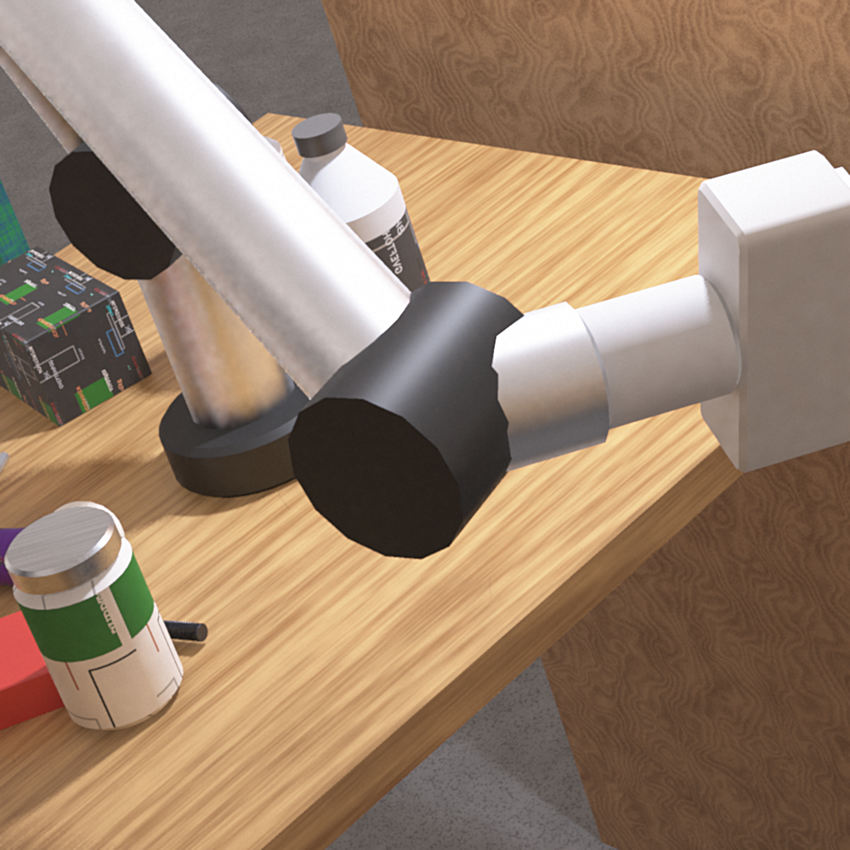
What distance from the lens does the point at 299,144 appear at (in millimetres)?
1376

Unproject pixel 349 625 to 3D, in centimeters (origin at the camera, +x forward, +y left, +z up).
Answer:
(123.0, 3.9, -10.3)

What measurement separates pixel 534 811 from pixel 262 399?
1.126 meters

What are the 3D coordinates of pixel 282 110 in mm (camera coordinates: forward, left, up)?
(4167, 248, 547)

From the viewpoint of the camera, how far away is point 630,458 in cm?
128.6

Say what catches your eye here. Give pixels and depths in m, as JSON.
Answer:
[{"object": "jar", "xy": [93, 618], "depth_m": 1.170}]

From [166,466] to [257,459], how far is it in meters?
0.095

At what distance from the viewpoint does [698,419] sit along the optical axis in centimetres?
130.0

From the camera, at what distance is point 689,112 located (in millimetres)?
1658

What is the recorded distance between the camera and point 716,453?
1.276 meters

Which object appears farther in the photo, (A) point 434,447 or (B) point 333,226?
(B) point 333,226

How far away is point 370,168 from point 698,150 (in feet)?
1.197

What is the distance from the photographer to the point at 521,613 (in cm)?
119.5

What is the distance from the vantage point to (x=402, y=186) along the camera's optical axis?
1667 millimetres

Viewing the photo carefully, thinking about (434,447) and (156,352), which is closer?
(434,447)

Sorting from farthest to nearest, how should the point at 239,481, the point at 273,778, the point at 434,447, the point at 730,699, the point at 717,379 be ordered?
the point at 730,699, the point at 239,481, the point at 273,778, the point at 717,379, the point at 434,447

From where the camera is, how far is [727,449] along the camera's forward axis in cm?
106.3

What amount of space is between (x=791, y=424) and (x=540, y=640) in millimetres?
220
